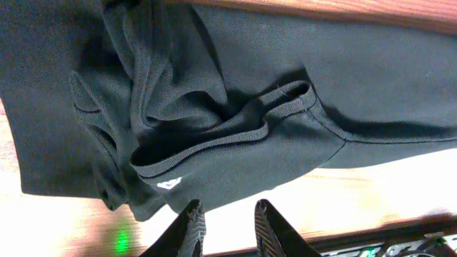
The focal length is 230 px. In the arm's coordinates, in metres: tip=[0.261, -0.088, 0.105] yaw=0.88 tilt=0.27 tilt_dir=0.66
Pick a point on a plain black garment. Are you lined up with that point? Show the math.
Plain black garment: pixel (224, 99)
Going straight down, the gripper lands at: (199, 121)
Offset right in the image ≈ 0.020 m
Offset up in the image ≈ 0.012 m
Image right, in the arm's axes = (cos(yaw), sin(yaw)) = (cos(0.88), sin(0.88)) = (0.637, 0.771)
Image up, in the arm's axes = (-sin(yaw), cos(yaw)) = (-0.771, 0.637)
Move = offset right × image right + offset up × image up = 0.020 × (0.637, 0.771) + 0.012 × (-0.771, 0.637) = (0.003, 0.023) m
Target = tip + move = (0.261, -0.088) + (0.003, 0.023) = (0.264, -0.065) m
Length of the move = √(0.003² + 0.023²) = 0.023 m
Lined up (within 0.02 m)? 0.023 ≥ 0.02, so no
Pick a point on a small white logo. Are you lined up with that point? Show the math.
Small white logo: pixel (167, 185)
Going straight down, the gripper lands at: (199, 121)
Offset right in the image ≈ -0.028 m
Offset up in the image ≈ -0.046 m
Image right, in the arm's axes = (cos(yaw), sin(yaw)) = (cos(0.88), sin(0.88)) = (0.637, 0.771)
Image up, in the arm's axes = (-sin(yaw), cos(yaw)) = (-0.771, 0.637)
Move = offset right × image right + offset up × image up = -0.028 × (0.637, 0.771) + (-0.046) × (-0.771, 0.637) = (0.018, -0.051) m
Target = tip + move = (0.261, -0.088) + (0.018, -0.051) = (0.279, -0.139) m
Length of the move = √(0.018² + (-0.051)²) = 0.054 m
Lined up (within 0.02 m)? 0.054 ≥ 0.02, so no
